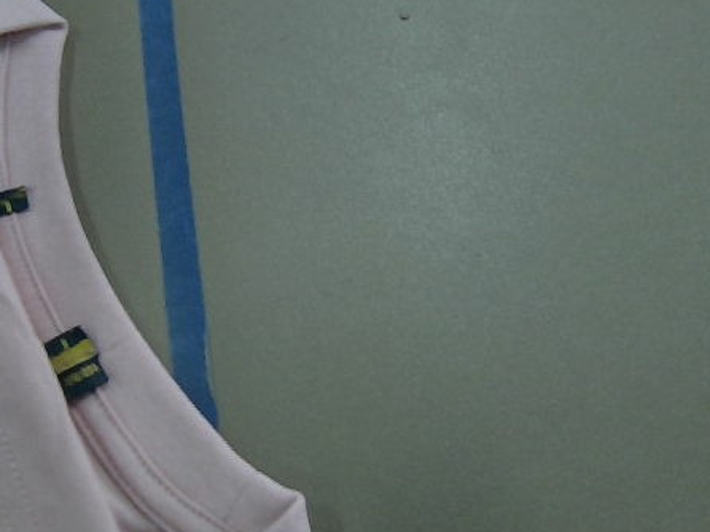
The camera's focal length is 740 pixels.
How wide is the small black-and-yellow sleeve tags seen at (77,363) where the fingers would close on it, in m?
0.012 m
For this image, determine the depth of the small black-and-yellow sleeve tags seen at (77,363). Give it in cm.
18.7 cm
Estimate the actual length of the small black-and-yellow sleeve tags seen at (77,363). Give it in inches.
0.7 in
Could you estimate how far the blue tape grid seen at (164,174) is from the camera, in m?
0.205 m
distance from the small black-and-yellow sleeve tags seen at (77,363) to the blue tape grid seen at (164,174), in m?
0.058 m
